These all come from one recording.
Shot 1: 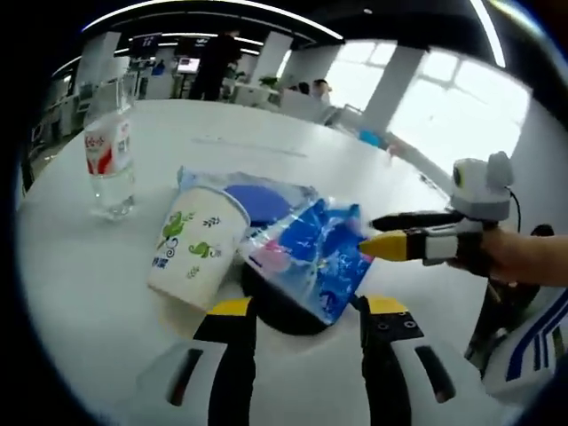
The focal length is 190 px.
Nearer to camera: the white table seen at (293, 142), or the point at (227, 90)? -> The white table seen at (293, 142).
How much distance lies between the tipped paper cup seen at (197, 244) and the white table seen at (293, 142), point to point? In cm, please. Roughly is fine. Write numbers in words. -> Fifty-one centimetres.
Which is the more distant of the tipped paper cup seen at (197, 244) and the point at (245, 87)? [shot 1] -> The point at (245, 87).
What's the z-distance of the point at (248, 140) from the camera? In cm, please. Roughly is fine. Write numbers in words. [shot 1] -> Forty-four centimetres.
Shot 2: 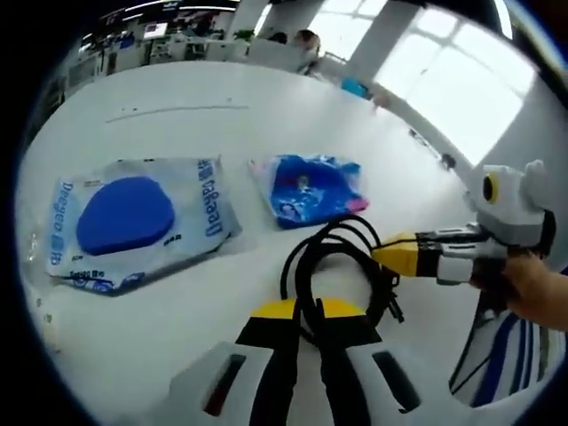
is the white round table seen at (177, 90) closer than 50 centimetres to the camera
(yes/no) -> Yes.
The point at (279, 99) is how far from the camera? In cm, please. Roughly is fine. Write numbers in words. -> Forty centimetres.
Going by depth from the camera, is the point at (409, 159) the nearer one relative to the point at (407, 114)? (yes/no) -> Yes.
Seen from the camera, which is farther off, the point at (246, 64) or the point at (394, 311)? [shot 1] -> The point at (246, 64).
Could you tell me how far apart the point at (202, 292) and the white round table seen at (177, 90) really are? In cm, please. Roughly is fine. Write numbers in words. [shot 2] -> Forty-three centimetres.
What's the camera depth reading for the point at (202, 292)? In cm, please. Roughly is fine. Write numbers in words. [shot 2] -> Twelve centimetres.
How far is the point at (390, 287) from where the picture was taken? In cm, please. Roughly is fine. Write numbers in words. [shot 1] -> Twenty-three centimetres.
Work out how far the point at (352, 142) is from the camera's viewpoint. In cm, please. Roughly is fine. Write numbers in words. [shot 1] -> One hundred centimetres.
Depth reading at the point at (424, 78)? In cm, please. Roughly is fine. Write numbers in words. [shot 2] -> One hundred thirty-nine centimetres.
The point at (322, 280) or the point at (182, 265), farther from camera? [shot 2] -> The point at (322, 280).
